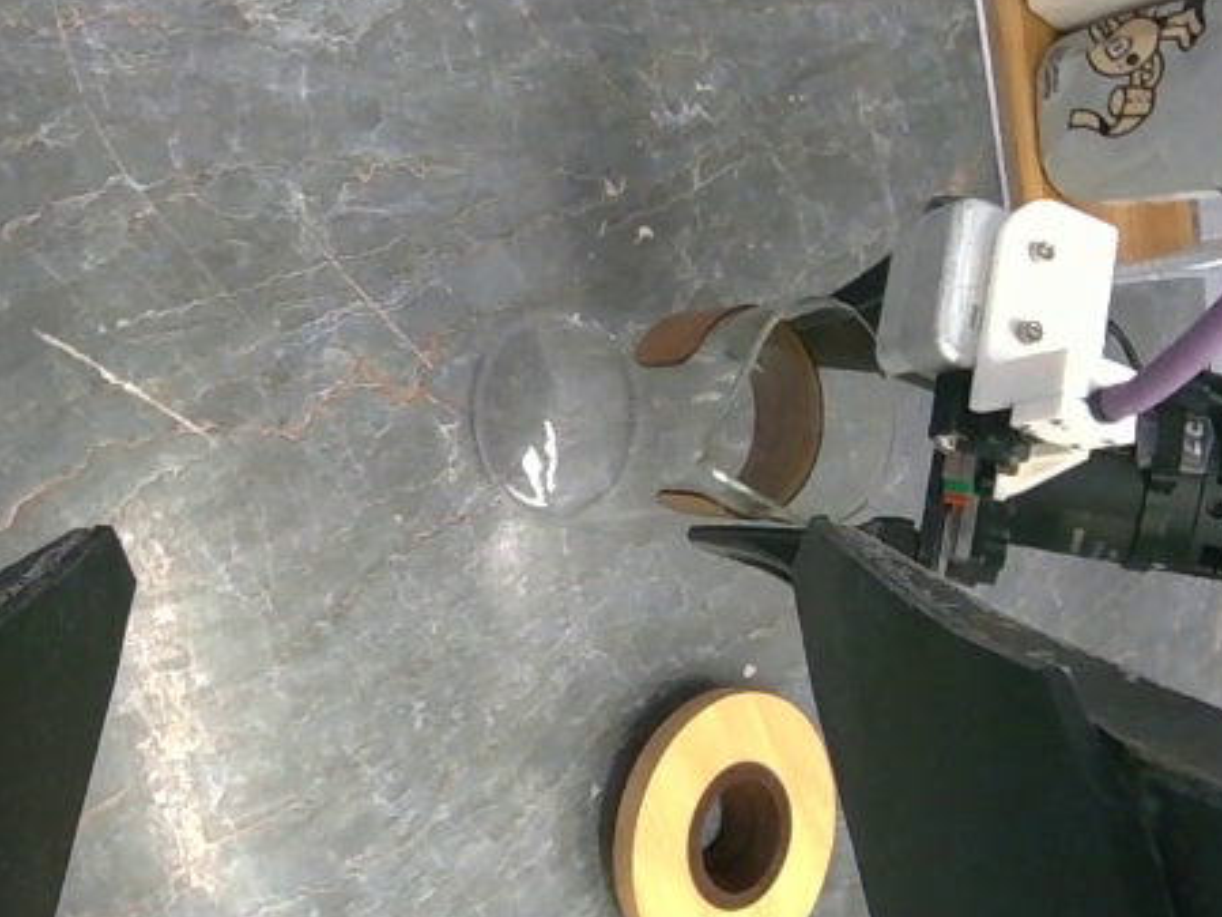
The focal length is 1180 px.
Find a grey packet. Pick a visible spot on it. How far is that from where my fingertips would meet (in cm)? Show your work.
Where the fingertips would meet: pixel (459, 547), depth ≈ 14.9 cm
Grey packet: pixel (1196, 85), depth ≈ 57.8 cm
Forward = object depth - fingertip depth = 57.8 - 14.9 = 42.9 cm
Right of the fingertips ≈ 36.0 cm
Down from the fingertips ≈ -17.4 cm
Total distance = sqrt(forward^2 + right^2 + down^2) = sqrt(42.9^2 + 36.0^2 + (-17.4)^2) = 58.6 cm
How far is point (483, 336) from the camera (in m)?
0.456
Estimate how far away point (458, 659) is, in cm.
44.7
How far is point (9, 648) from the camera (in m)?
0.110
